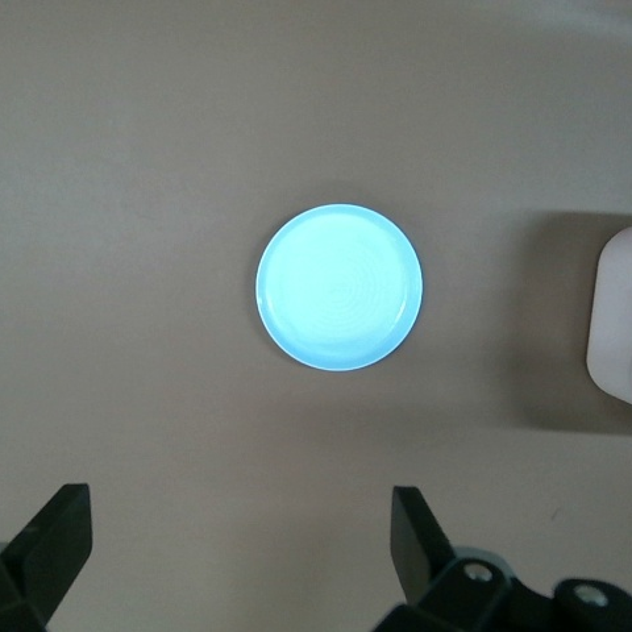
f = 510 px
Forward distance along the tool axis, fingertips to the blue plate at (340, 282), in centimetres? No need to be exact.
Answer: Still 43 centimetres.
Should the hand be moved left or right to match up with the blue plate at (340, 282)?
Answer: My answer: right.
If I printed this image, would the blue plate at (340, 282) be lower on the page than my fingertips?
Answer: No.
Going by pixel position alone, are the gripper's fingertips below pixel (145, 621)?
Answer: No.
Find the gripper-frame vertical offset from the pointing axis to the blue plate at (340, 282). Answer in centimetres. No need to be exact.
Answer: Go 7 centimetres up.
